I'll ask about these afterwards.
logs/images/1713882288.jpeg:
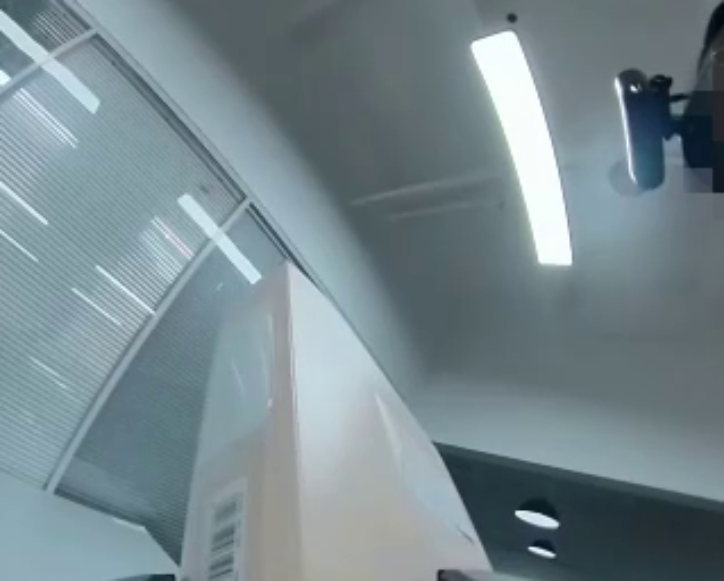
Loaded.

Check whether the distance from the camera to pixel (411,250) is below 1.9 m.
No
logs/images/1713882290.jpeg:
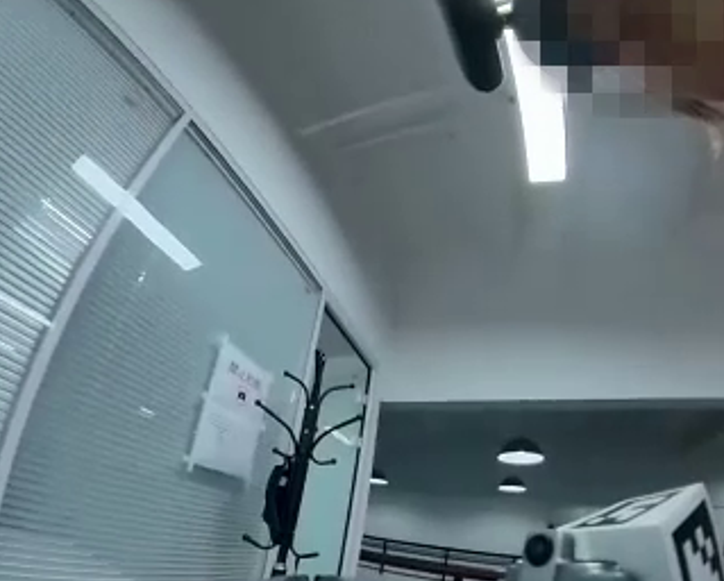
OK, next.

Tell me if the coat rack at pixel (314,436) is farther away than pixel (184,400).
Yes
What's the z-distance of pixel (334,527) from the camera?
Roughly 1.69 m
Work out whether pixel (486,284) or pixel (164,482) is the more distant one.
Pixel (486,284)
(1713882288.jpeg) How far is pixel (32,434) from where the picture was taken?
Roughly 0.80 m
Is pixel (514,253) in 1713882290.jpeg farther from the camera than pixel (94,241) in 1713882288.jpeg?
Yes
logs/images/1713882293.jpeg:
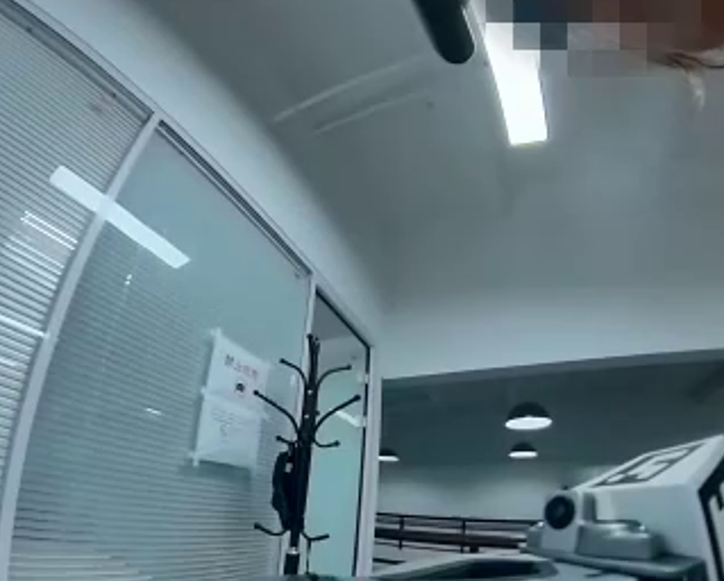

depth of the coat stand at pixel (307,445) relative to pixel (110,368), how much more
Roughly 0.29 m
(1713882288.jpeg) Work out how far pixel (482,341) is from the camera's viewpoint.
Roughly 3.04 m
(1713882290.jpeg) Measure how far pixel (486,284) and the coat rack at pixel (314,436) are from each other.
Roughly 2.22 m
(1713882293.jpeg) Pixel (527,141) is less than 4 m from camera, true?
Yes
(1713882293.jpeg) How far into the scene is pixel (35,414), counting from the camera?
Roughly 0.52 m
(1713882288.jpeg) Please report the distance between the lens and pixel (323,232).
Roughly 2.12 m
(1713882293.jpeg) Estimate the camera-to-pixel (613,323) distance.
Roughly 2.12 m
